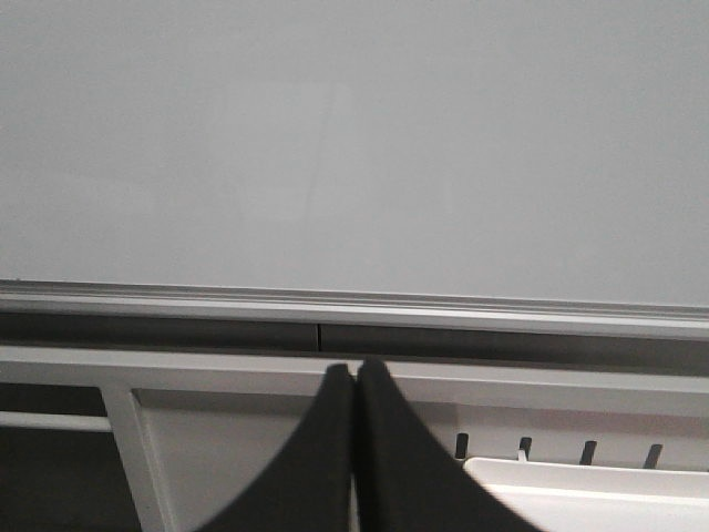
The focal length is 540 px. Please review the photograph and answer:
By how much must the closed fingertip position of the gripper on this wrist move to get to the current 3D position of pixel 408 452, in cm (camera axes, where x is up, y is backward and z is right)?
(0.3, 3.9, 0.6)

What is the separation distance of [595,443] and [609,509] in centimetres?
3.8

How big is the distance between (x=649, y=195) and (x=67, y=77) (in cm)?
28.4

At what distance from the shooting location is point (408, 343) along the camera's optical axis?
323 millimetres

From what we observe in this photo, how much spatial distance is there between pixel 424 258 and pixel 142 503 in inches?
11.24

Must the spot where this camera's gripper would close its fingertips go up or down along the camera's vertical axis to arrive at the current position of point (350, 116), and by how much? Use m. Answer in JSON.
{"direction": "up", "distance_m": 0.097}

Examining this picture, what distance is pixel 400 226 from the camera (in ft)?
0.919

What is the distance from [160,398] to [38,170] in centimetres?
16.0

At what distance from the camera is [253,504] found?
0.218 feet

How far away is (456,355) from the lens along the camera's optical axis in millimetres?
327

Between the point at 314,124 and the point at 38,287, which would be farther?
the point at 38,287

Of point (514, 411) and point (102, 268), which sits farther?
point (514, 411)

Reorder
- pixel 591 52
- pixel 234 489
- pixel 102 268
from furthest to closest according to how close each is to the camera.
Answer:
pixel 234 489 > pixel 102 268 > pixel 591 52

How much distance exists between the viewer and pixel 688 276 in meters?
0.284

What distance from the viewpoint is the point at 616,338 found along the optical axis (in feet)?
0.999

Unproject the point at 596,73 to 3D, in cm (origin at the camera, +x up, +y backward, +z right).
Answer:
(8.0, -24.1, 10.5)

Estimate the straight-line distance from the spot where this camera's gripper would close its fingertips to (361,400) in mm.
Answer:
24

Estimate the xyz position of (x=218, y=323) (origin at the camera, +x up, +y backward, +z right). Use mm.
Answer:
(-40, -320, -83)

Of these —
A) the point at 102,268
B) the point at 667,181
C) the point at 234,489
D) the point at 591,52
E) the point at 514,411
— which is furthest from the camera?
the point at 234,489

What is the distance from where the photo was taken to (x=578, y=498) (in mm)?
341

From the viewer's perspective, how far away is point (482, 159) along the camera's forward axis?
26.2 cm

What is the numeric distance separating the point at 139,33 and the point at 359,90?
0.103 meters

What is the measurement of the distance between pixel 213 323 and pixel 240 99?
0.134 meters

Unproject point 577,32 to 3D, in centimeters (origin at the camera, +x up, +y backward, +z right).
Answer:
(9.5, -23.4, 9.3)

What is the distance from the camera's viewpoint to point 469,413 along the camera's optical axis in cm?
34.5

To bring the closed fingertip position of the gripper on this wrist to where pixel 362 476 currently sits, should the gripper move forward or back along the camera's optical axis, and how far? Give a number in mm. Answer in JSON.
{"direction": "back", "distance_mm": 25}
